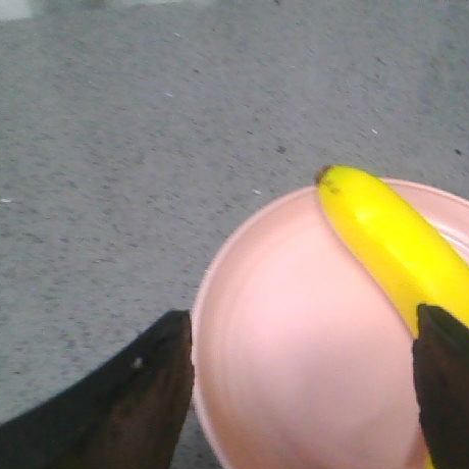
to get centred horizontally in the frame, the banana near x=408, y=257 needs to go left.
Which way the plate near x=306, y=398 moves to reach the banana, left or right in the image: right.
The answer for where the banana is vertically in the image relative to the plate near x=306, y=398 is up.
